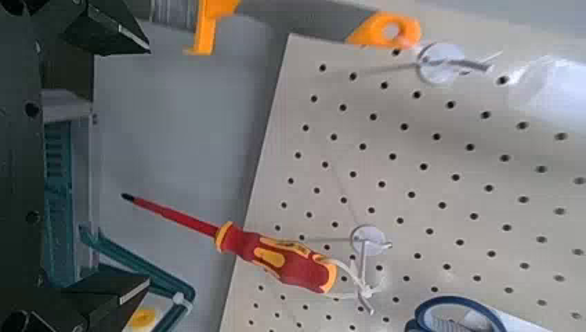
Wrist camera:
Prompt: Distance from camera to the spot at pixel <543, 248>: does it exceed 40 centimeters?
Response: No.

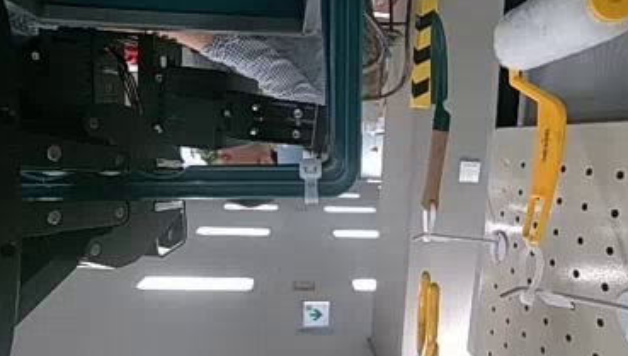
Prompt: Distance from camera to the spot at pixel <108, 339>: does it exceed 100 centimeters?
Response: Yes.

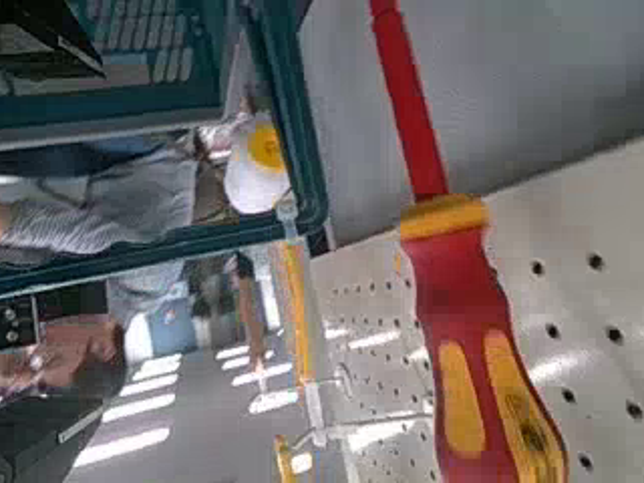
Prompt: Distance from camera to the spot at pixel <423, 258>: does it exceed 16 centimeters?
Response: No.

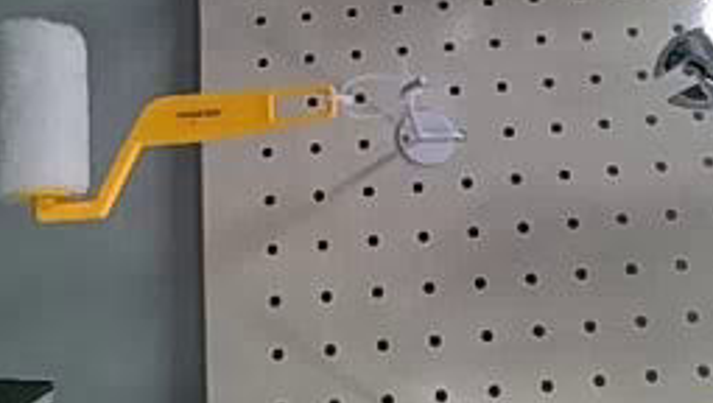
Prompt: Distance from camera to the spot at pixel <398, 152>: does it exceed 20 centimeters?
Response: Yes.

